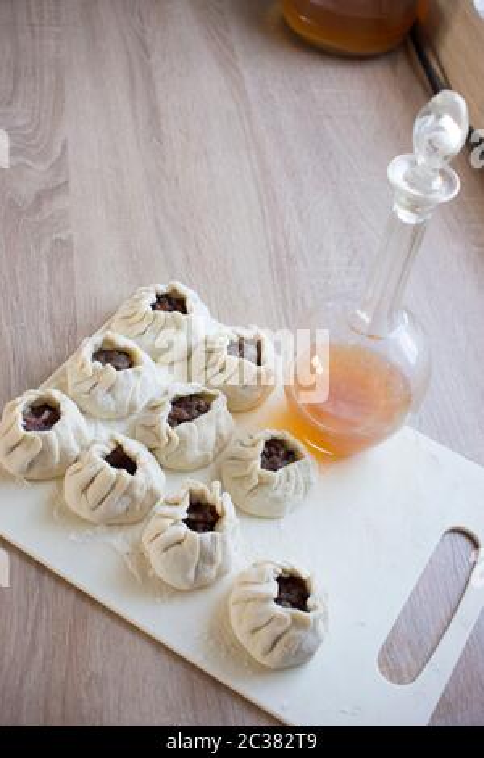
> In this image, is the amber liquid seen at column 349, row 402 narrower than 2 inches?
Options: No | Yes
No
> In this image, is the dumpling dough seen at column 192, row 536 narrower than 3.4 inches?
Options: Yes | No
Yes
> In this image, is the cutting board handle hole narrower than 0.57 inches?
Options: No | Yes
No
